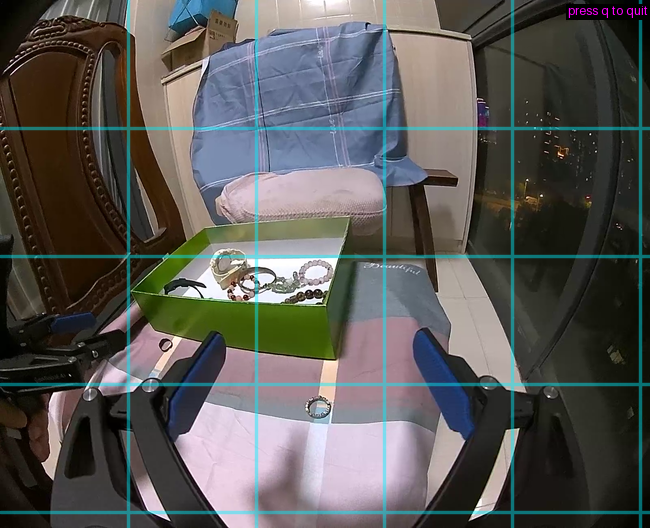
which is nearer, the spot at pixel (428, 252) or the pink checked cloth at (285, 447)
The pink checked cloth at (285, 447).
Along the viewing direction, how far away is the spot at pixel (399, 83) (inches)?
31.1 inches.
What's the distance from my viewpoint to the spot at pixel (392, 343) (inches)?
9.5 inches.
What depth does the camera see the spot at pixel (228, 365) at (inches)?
9.6 inches.
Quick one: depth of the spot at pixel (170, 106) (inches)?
39.2 inches.
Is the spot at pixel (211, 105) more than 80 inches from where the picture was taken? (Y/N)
N.
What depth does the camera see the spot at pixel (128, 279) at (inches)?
11.9 inches.
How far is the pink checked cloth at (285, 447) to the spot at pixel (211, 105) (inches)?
49.3 inches.
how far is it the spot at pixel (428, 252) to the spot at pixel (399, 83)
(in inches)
28.2 inches.
